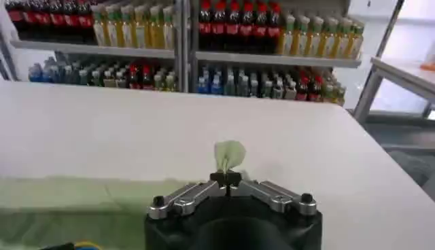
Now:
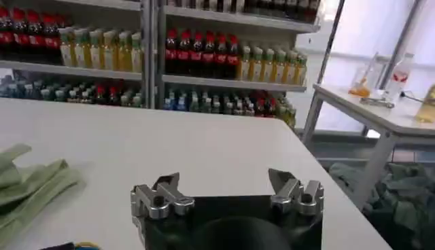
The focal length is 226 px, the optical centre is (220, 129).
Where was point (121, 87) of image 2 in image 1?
[154, 66]
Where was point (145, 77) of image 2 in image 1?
[178, 55]
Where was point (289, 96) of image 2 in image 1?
[337, 72]
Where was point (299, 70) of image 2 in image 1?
[353, 42]
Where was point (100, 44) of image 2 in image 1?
[132, 20]
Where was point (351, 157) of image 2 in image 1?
[406, 142]
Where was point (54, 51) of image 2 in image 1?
[88, 30]
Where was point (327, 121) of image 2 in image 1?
[380, 101]
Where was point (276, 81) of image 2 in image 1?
[325, 55]
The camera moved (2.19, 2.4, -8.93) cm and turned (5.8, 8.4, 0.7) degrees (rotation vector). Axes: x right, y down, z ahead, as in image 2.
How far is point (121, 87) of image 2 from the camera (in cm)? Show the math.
In image 1: (154, 66)
Lens distortion: small
Corrected for the turn = (154, 66) rotated by (-5.8, -8.4, -0.7) degrees = (118, 88)
Parallax in x = 118 - 121 = -3 px, too small to triangulate
Depth by eye ≈ 141.3 cm
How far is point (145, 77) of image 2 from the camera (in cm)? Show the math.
In image 1: (178, 55)
Lens distortion: small
Corrected for the turn = (178, 55) rotated by (-5.8, -8.4, -0.7) degrees = (143, 78)
Parallax in x = 143 - 145 = -2 px, too small to triangulate
Depth by eye ≈ 120.6 cm
